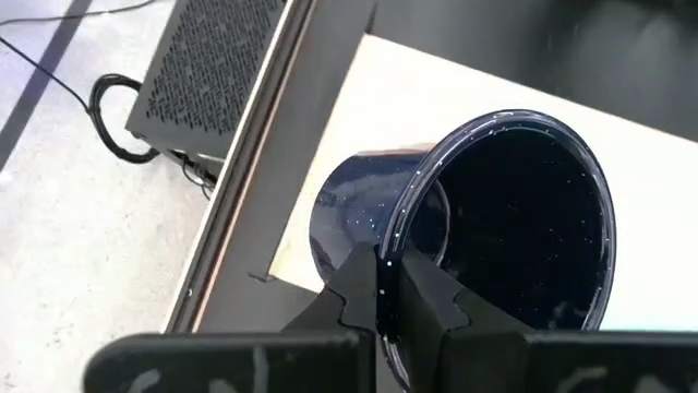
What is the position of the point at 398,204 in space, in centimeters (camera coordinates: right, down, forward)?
(1.3, 0.1, 9.5)

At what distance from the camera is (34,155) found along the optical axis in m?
1.185

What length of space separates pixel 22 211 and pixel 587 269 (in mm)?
1551

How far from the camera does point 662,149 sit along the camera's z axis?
24.5 cm

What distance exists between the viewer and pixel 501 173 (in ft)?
0.465

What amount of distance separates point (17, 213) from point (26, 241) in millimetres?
103

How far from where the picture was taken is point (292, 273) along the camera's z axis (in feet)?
0.753

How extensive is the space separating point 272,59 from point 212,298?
0.897 ft

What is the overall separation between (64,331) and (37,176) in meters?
0.521

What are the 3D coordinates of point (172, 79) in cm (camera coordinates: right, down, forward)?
(-35.3, -23.9, 69.2)

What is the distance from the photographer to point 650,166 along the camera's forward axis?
9.53 inches

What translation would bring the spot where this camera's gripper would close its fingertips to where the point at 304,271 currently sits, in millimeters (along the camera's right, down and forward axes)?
(-41, 27, 120)

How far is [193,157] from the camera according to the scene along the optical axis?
81.9 centimetres

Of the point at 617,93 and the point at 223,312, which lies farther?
the point at 617,93

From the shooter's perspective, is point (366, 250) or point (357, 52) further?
point (357, 52)

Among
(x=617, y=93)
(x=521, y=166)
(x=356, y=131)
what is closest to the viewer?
(x=521, y=166)

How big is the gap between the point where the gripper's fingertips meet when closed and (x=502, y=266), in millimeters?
71

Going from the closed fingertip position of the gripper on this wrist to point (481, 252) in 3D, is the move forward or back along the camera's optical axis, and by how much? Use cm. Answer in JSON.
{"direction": "forward", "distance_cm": 5.1}

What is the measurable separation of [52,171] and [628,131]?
1.519 metres

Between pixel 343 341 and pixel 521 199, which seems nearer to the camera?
pixel 343 341

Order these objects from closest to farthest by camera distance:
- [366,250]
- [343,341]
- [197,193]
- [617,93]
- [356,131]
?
[343,341]
[366,250]
[356,131]
[617,93]
[197,193]

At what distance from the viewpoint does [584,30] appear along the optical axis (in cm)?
43.8

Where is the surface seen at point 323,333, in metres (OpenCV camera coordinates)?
(-0.003, 0.014, 0.036)

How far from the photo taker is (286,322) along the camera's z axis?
36.7 cm

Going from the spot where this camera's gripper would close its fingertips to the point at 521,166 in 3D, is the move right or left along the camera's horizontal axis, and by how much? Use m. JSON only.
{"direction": "right", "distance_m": 0.055}

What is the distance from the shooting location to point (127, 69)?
125.4 centimetres

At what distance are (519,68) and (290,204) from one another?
1.049 feet
